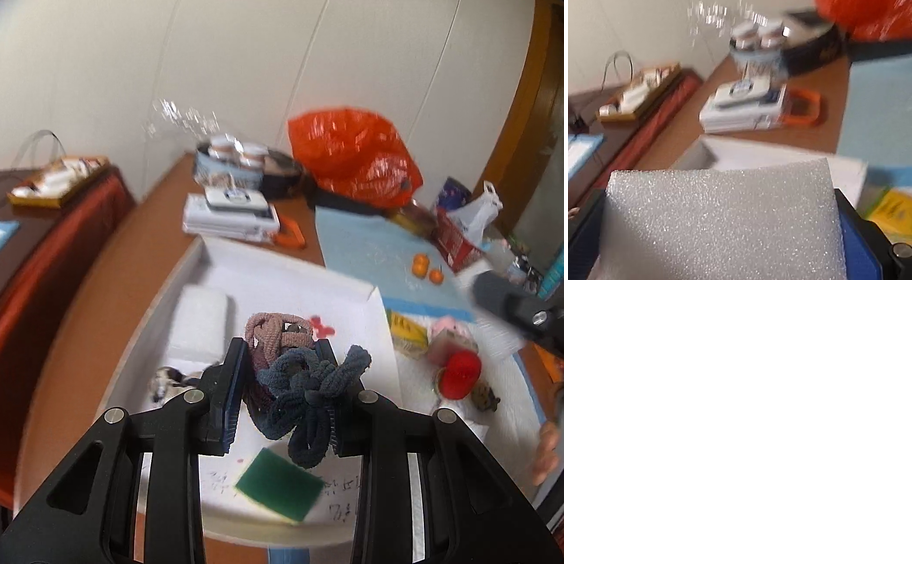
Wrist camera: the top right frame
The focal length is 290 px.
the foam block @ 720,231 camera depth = 10 centimeters
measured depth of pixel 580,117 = 93 centimeters
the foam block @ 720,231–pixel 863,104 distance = 39 centimeters
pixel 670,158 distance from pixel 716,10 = 44 centimeters
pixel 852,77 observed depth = 48 centimeters
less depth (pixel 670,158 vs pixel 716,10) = pixel 670,158
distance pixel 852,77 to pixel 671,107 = 57 centimeters
